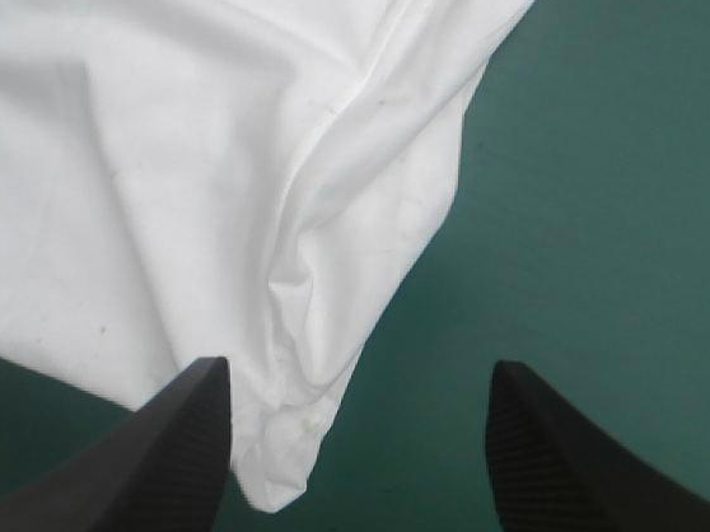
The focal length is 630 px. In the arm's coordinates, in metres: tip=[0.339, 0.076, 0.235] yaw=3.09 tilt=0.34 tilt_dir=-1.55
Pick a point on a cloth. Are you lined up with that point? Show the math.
Cloth: at (204, 157)
Going straight down, the gripper lands at: (364, 305)
Error right in the image ≈ -0.069 m
Error up in the image ≈ 0.063 m
Image right, in the arm's axes = (cos(yaw), sin(yaw)) = (cos(3.09), sin(3.09)) = (-0.999, 0.052)
Image up, in the arm's axes = (-sin(yaw), cos(yaw)) = (-0.052, -0.999)
Move = error right × image right + error up × image up = -0.069 × (-0.999, 0.052) + 0.063 × (-0.052, -0.999) = (0.066, -0.067) m
Target = tip + move = (0.339, 0.076) + (0.066, -0.067) = (0.405, 0.009) m
Distance to move = √(0.066² + (-0.067)²) = 0.094 m
Lined up (within 0.02 m)? 0.094 ≥ 0.02, so no
